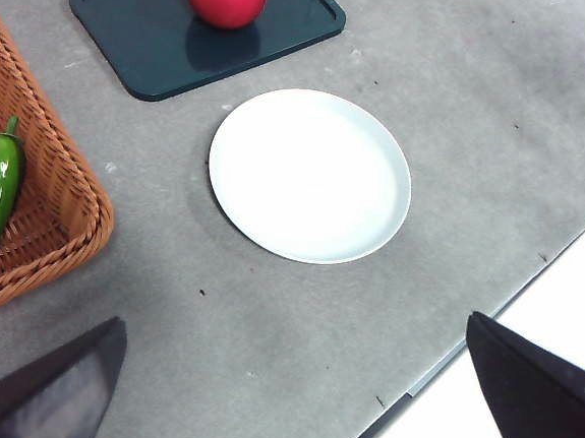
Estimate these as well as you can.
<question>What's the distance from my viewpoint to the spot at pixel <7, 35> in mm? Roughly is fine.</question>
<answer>Approximately 367 mm</answer>
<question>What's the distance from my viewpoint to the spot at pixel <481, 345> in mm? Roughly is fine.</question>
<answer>Approximately 112 mm</answer>
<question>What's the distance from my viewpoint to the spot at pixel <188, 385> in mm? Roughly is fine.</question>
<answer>Approximately 330 mm</answer>
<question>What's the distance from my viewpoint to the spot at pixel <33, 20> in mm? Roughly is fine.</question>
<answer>Approximately 457 mm</answer>
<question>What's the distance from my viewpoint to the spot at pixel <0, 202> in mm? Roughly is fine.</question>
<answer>Approximately 331 mm</answer>
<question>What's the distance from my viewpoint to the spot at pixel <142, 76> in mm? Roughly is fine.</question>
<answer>Approximately 444 mm</answer>
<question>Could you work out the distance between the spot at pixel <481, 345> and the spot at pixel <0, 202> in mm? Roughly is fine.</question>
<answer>Approximately 337 mm</answer>
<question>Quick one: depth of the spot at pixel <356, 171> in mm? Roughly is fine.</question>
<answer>Approximately 441 mm</answer>
